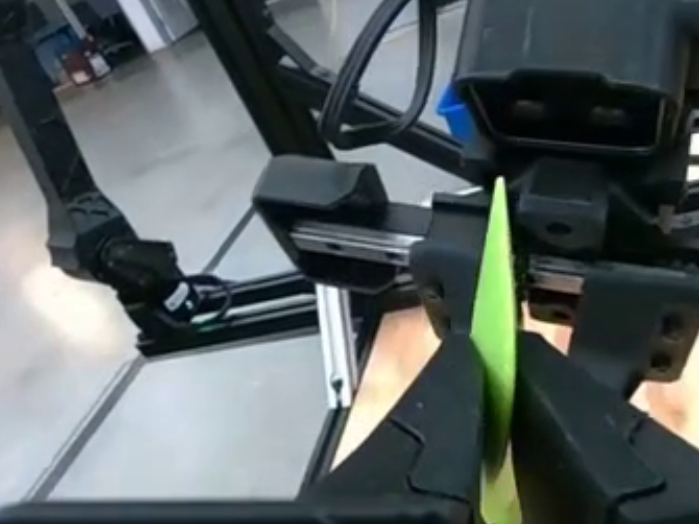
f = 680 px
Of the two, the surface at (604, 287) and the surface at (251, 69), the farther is the surface at (251, 69).
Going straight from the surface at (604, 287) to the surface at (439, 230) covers 4.8 cm.
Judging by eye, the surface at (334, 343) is 54.5 cm from the camera.
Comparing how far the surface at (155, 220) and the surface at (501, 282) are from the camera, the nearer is the surface at (501, 282).
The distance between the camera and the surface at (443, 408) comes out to 7.6 cm.
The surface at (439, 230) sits 19.1 cm from the camera.
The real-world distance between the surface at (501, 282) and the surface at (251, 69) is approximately 42.2 cm.
